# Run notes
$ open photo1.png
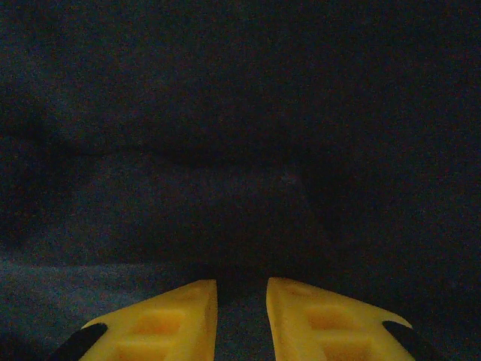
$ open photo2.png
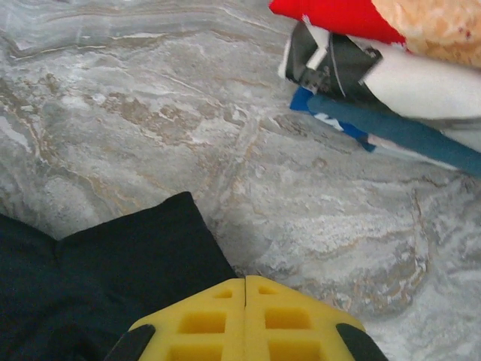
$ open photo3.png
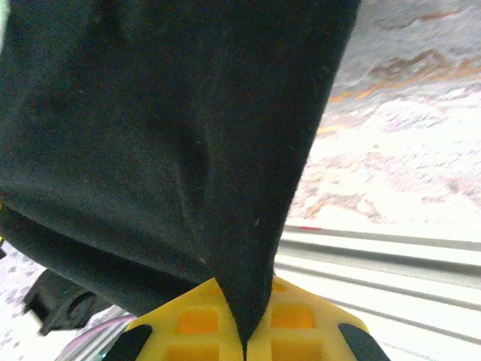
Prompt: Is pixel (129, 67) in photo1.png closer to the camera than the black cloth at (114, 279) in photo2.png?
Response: Yes

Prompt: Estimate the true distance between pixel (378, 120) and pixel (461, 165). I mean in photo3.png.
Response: 4.1 cm

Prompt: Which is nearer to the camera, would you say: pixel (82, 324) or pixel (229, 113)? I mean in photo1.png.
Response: Pixel (229, 113)

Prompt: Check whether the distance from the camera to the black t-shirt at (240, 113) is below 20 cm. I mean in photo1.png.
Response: Yes

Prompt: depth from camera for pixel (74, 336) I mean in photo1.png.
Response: 6.0 cm

